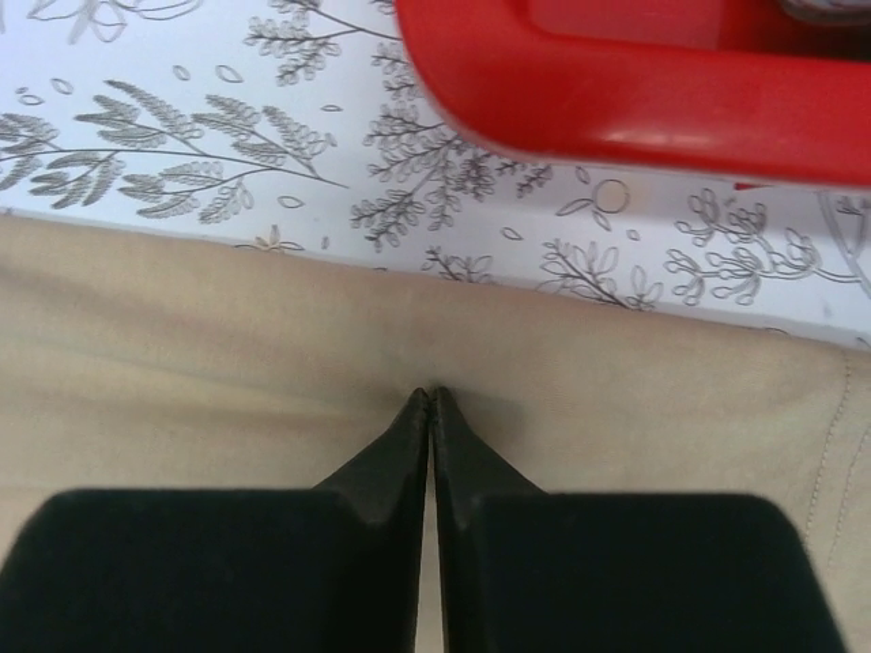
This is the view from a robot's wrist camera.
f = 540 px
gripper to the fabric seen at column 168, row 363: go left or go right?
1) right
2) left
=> 2)
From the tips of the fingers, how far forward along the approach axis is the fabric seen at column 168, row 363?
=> 1.1 cm
